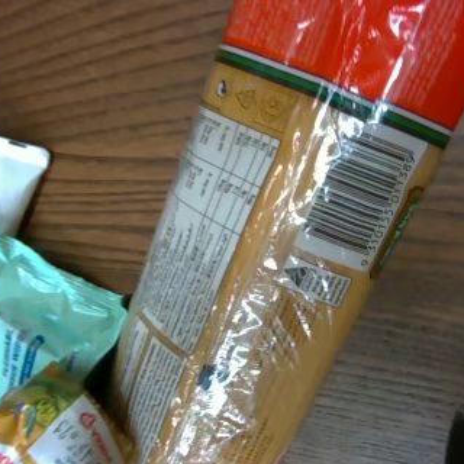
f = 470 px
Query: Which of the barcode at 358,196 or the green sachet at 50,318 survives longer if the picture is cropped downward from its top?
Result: the green sachet
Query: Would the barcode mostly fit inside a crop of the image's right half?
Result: yes
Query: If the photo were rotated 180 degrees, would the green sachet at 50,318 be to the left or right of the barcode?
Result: right
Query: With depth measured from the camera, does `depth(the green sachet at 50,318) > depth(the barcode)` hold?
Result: yes
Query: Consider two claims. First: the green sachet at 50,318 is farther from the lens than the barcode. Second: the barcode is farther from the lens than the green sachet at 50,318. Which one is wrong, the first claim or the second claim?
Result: the second claim
